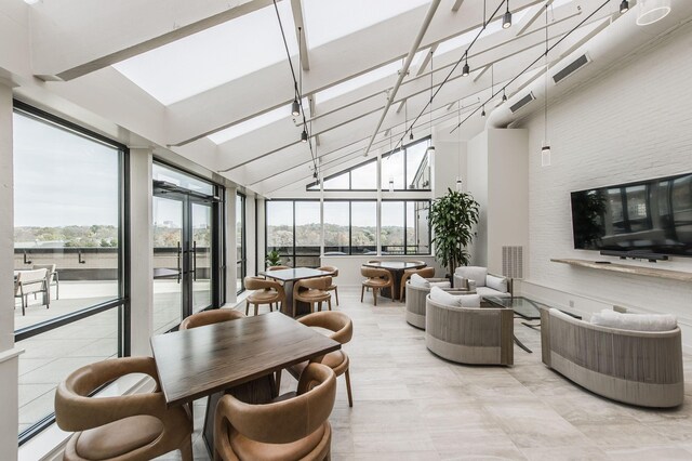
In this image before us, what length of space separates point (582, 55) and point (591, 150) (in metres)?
1.57

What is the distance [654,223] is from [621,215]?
0.48 meters

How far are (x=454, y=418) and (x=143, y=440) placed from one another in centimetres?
228

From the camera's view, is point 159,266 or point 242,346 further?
point 159,266

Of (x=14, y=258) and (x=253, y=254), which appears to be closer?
(x=14, y=258)

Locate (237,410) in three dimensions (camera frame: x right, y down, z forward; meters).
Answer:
(-0.52, 0.87, 1.41)

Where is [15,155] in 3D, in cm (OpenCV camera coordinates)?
(-235, -53, 208)

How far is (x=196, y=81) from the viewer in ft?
9.53

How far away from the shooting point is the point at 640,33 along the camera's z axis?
3.62 meters

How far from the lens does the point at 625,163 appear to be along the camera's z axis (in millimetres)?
4414

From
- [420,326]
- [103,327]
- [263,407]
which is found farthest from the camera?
[420,326]

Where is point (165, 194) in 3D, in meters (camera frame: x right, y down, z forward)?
(-2.35, -0.47, 3.82)

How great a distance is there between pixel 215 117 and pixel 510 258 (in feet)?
21.1

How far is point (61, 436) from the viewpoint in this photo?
6.90 ft

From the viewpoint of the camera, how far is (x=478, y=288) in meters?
5.56

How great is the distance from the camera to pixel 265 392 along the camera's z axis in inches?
80.4

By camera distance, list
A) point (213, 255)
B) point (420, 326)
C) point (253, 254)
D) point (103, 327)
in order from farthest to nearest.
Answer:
point (253, 254) → point (213, 255) → point (420, 326) → point (103, 327)

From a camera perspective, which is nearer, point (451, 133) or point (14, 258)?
point (14, 258)

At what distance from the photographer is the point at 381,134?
750 cm

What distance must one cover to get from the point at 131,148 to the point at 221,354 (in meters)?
2.45

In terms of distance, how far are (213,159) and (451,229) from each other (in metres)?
5.24

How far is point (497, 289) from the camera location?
5.25 metres

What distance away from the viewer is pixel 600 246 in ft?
15.4
